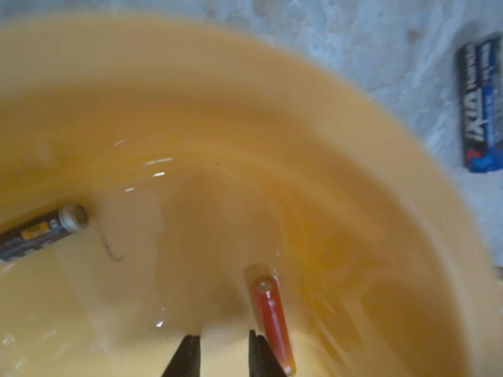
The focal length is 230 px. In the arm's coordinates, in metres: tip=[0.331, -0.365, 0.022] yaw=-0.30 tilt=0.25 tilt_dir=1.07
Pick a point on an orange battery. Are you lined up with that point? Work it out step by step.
Orange battery: pixel (265, 285)
Spot straight below the gripper: (227, 340)
Offset right in the picture ≈ 0.014 m
Offset up in the picture ≈ 0.025 m
Picture right, in the arm's axes = (cos(yaw), sin(yaw)) = (cos(-0.30), sin(-0.30)) = (0.955, -0.296)
Picture up, in the arm's axes = (-sin(yaw), cos(yaw)) = (0.296, 0.955)
Move = offset right × picture right + offset up × picture up = 0.014 × (0.955, -0.296) + 0.025 × (0.296, 0.955) = (0.021, 0.020) m
Target = tip + move = (0.331, -0.365) + (0.021, 0.020) = (0.352, -0.345) m
Distance to move = √(0.021² + 0.020²) = 0.029 m
Lined up (within 0.02 m)? 0.029 ≥ 0.02, so no
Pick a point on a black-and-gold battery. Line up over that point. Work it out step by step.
Black-and-gold battery: pixel (56, 224)
Spot straight below the gripper: (227, 340)
Offset right in the picture ≈ -0.055 m
Offset up in the picture ≈ 0.051 m
Picture right, in the arm's axes = (cos(yaw), sin(yaw)) = (cos(-0.30), sin(-0.30)) = (0.955, -0.296)
Picture up, in the arm's axes = (-sin(yaw), cos(yaw)) = (0.296, 0.955)
Move = offset right × picture right + offset up × picture up = -0.055 × (0.955, -0.296) + 0.051 × (0.296, 0.955) = (-0.037, 0.065) m
Target = tip + move = (0.331, -0.365) + (-0.037, 0.065) = (0.294, -0.300) m
Distance to move = √((-0.037)² + 0.065²) = 0.075 m
Lined up already (within 0.02 m)? 0.075 ≥ 0.02, so no
